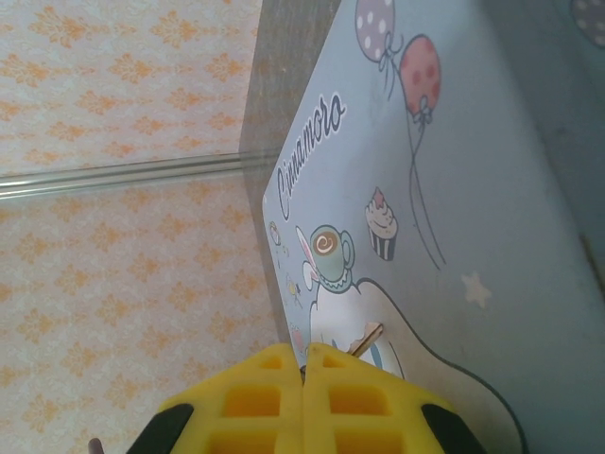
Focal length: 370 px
**Question:** I want to know how far the spot at pixel (319, 53) is from the camera.
**Answer:** 28.8 cm

**Question:** Measure how far the spot at pixel (21, 192) and the spot at pixel (257, 344) are from each other.
**Answer:** 52.5 cm

**Question:** The spot at pixel (97, 112) closer than the spot at pixel (185, 339)? Return a boolean.
**Answer:** true

**Question:** Please determine how far apart the spot at pixel (185, 339) and the spot at pixel (319, 53) are.
**Answer:** 58.4 cm

